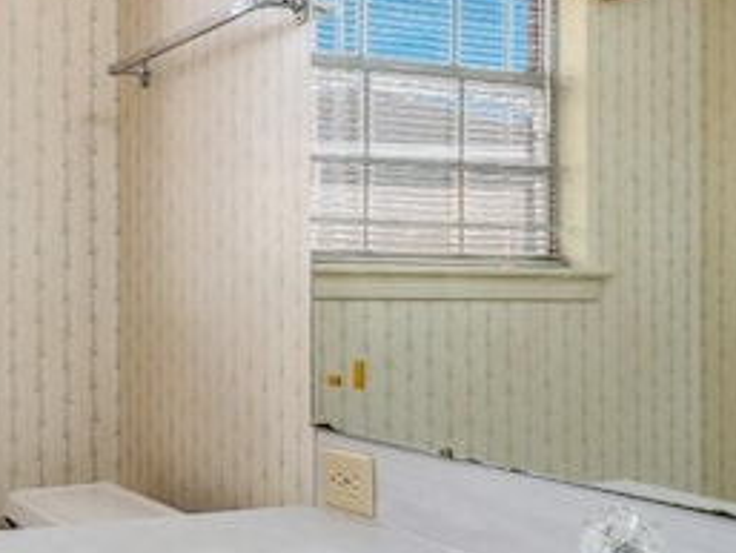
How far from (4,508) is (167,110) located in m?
0.85

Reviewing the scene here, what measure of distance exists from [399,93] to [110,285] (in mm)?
1055

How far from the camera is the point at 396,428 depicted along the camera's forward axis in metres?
1.56

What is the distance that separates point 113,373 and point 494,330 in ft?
3.96

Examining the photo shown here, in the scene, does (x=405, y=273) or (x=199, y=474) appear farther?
(x=199, y=474)

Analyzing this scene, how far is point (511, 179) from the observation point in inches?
55.3

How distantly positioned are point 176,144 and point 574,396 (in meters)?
1.10

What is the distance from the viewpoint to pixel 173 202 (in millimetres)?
2185

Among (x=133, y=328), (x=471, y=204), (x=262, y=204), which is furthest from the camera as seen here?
(x=133, y=328)

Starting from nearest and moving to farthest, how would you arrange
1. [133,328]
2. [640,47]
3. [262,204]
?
[640,47] < [262,204] < [133,328]

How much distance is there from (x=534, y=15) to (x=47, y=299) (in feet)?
4.35

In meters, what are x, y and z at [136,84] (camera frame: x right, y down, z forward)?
(-0.47, -0.38, 2.38)

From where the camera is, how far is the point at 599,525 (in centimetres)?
98

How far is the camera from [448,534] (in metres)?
1.45

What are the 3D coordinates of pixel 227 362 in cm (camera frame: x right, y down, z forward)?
(-24, 14, 199)

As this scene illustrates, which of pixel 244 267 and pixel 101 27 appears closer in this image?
pixel 244 267

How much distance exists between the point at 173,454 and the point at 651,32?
1.28m

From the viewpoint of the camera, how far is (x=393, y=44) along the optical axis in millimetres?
1572

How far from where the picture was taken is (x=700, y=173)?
1161 millimetres

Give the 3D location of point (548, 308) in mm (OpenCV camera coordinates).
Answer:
(197, 36, 1371)

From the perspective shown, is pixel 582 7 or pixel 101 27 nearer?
pixel 582 7

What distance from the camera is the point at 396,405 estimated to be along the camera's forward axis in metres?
1.58

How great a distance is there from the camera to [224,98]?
6.53 feet
